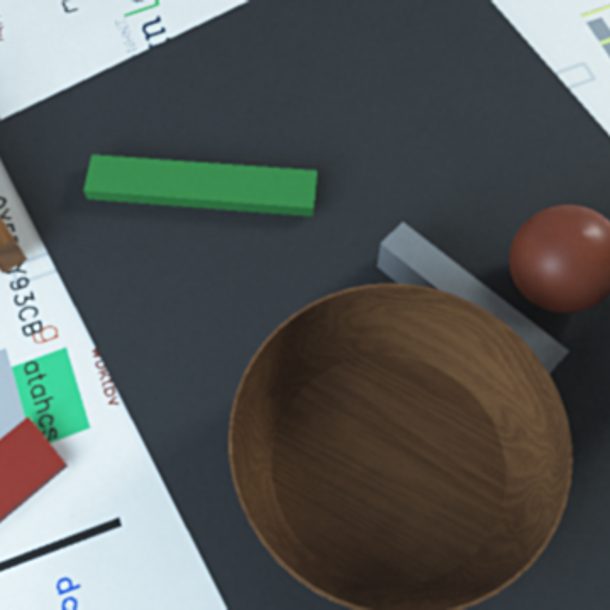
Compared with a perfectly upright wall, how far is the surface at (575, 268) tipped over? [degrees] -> 54
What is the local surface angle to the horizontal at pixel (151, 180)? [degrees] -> 0
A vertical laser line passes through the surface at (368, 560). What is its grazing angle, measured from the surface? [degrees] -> 90
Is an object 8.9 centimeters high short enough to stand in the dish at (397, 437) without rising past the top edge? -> No
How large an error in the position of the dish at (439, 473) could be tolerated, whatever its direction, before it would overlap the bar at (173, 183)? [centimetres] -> 6.1
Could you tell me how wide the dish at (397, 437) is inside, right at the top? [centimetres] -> 11.5
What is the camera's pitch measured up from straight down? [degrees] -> 23
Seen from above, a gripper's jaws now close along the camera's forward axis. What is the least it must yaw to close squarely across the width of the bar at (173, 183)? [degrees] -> 6
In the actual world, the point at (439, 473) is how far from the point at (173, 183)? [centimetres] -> 16.9
